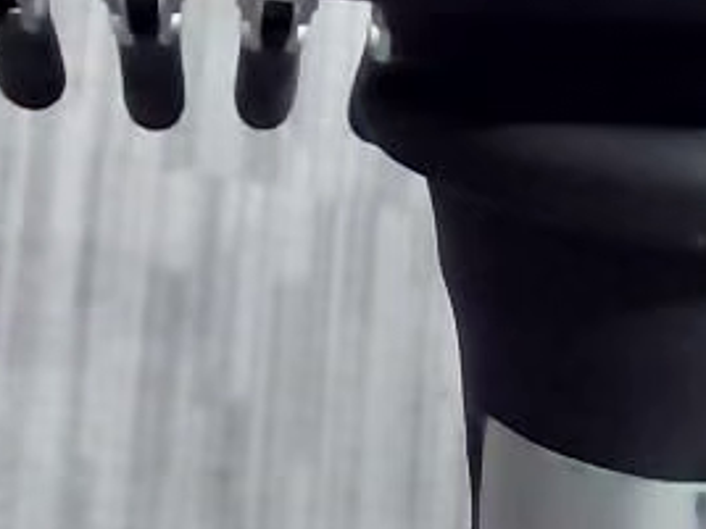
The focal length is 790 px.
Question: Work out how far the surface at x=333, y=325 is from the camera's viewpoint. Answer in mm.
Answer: Close to 789 millimetres.

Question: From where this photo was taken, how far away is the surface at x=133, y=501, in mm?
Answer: Roughly 661 millimetres from the viewpoint.

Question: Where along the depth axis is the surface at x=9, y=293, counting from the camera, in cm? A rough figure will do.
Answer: The depth is 61 centimetres.

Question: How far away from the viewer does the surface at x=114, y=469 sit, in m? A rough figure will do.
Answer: That's 0.65 metres.

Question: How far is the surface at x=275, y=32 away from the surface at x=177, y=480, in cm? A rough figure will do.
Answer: That's roughly 59 centimetres.

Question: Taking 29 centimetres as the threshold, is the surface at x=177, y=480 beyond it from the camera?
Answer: Yes

